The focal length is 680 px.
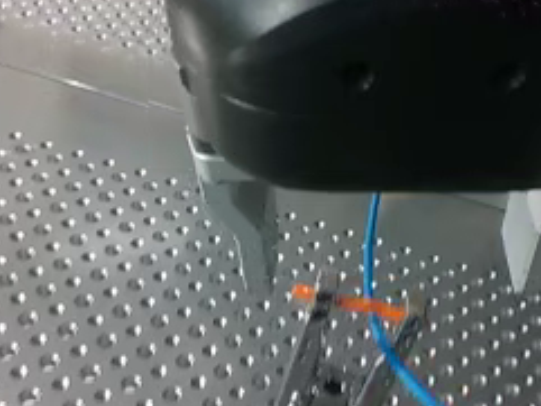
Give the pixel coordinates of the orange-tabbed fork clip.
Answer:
[351,308]

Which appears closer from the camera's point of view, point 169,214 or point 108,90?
point 169,214

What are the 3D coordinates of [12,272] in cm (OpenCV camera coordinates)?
(-13.4, 3.7, 37.5)

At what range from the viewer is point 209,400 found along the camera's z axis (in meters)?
0.34

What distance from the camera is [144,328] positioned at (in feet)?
1.19

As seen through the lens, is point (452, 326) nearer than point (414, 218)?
Yes

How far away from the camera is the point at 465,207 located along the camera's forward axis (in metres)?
0.49

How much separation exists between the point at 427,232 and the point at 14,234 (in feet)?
0.84

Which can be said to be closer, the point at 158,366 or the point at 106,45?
the point at 158,366

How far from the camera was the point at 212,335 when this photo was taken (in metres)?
0.36

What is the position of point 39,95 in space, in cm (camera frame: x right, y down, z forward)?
(-15.6, -7.2, 49.0)

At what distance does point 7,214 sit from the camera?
405mm

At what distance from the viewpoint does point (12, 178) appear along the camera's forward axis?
1.398 feet

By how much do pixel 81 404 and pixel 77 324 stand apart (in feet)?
0.15

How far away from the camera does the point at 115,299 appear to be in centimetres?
37.3

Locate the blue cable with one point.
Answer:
[371, 241]

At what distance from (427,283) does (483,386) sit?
78 millimetres

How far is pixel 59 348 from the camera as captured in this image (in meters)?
0.34

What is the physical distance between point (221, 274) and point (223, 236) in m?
0.03
